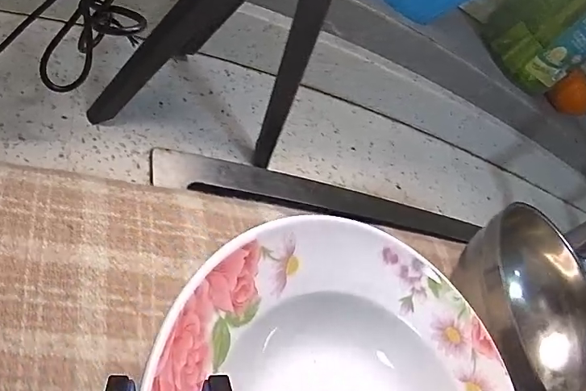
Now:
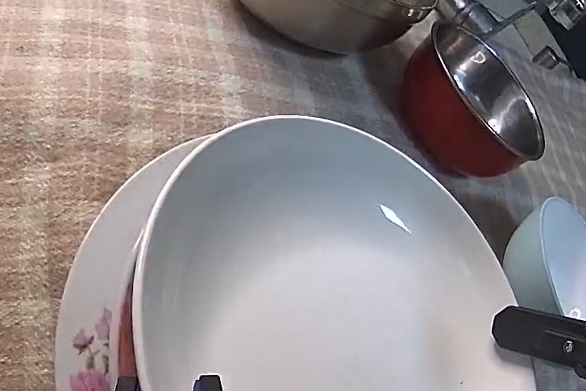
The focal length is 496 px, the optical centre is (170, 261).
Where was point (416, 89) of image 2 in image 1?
out of view
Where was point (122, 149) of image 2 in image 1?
out of view
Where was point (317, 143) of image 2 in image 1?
out of view
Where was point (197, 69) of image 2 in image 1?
out of view
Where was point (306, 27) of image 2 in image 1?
out of view
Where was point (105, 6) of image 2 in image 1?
out of view
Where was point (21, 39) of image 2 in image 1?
out of view
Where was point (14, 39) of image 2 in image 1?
out of view
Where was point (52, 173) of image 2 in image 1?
out of view
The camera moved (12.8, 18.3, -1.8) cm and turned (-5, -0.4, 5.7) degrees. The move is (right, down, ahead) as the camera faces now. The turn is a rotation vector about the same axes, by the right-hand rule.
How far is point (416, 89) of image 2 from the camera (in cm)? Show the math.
In image 1: out of view, so can't triangulate
Depth by eye ≈ 26.1 cm
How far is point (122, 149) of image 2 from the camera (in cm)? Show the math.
In image 1: out of view, so can't triangulate
Depth by eye ≈ 21.0 cm
